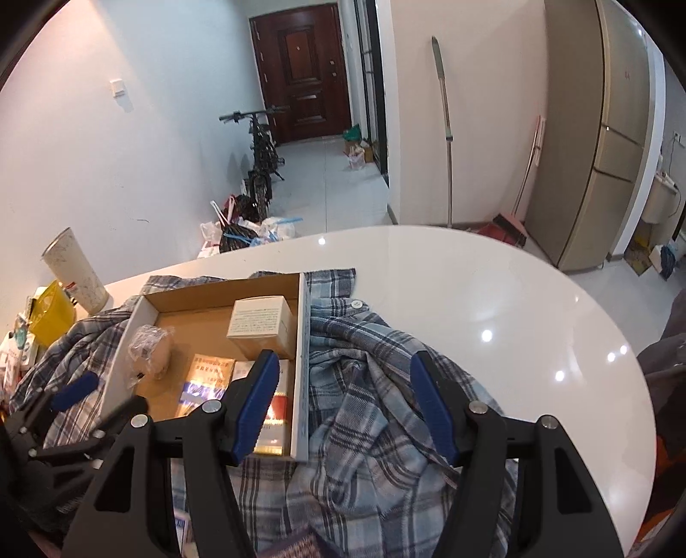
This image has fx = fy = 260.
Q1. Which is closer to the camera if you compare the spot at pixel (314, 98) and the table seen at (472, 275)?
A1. the table seen at (472, 275)

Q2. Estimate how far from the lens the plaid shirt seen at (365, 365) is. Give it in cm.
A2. 22.4 centimeters

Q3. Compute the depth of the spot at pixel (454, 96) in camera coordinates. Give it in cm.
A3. 96.0 centimeters

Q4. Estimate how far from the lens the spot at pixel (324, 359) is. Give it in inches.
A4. 9.6 inches

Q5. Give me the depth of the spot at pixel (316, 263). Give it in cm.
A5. 36.8 centimeters

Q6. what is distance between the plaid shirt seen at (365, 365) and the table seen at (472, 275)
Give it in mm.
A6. 198 millimeters

